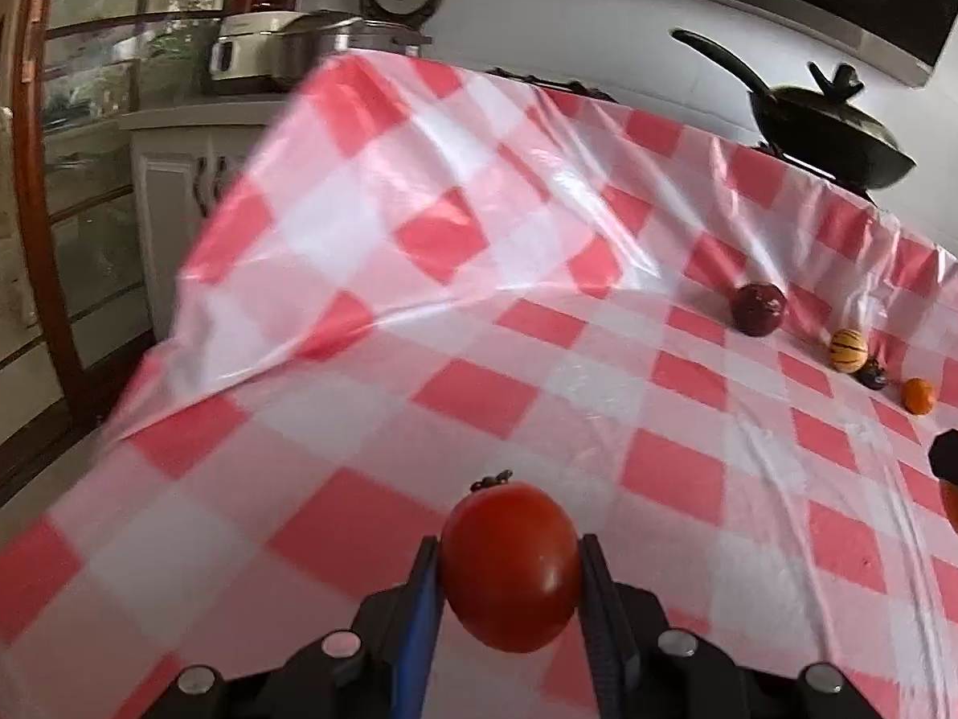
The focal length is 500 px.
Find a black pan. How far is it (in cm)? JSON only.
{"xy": [811, 127], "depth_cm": 50.4}
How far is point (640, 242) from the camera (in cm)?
46.6
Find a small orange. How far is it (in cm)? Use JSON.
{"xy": [918, 396], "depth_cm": 38.9}
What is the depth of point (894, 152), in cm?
46.4
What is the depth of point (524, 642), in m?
0.106
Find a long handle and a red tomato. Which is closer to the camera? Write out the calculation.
Long handle: at (713, 51), depth ~ 44.6 cm
Red tomato: at (507, 548), depth ~ 10.4 cm
Depths: 10.4 < 44.6
Closer to the camera: red tomato
